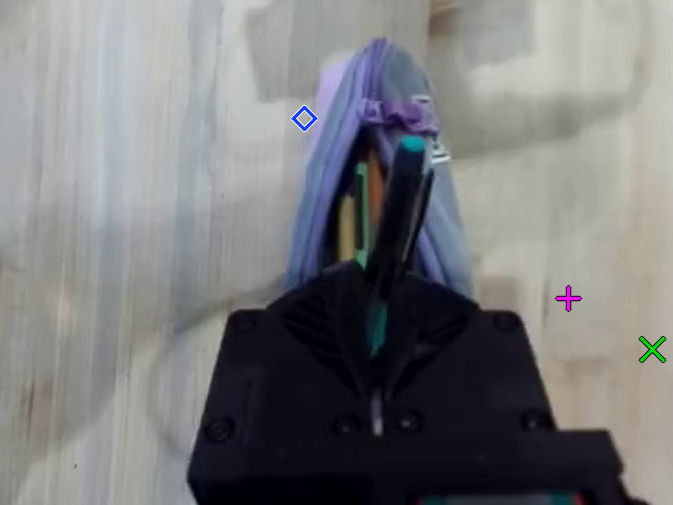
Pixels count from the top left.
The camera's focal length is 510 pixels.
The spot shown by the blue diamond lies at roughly thirty-four centimetres from the camera.
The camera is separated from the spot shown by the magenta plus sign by thirty-four centimetres.
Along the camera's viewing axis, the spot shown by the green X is thirty-four centimetres out.
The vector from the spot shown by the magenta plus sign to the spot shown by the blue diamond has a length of twenty-one centimetres.
